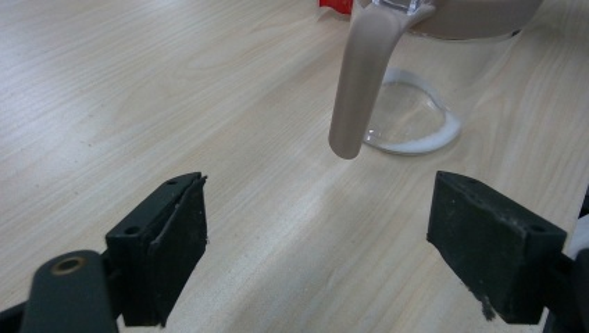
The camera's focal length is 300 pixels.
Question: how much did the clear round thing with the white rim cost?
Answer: can't tell from the photo

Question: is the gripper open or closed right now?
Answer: it's open, with a wide gap between the two black fingers.

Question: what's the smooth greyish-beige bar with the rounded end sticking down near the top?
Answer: looks like a handle

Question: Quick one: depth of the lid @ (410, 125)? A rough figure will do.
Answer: The lid @ (410, 125) sits about 18 cm away.

